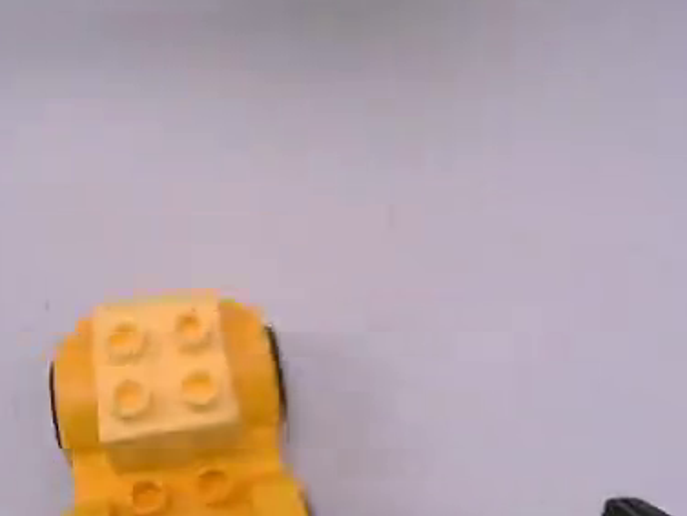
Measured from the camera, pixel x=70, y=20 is 314 mm away.
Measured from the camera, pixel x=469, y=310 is 235 mm away.
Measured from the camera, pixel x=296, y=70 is 304 mm away.
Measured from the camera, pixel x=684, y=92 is 315 mm away.
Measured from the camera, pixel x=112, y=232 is 241 mm away.
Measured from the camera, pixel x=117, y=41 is 308 mm away.
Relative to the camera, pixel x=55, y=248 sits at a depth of 234 mm.
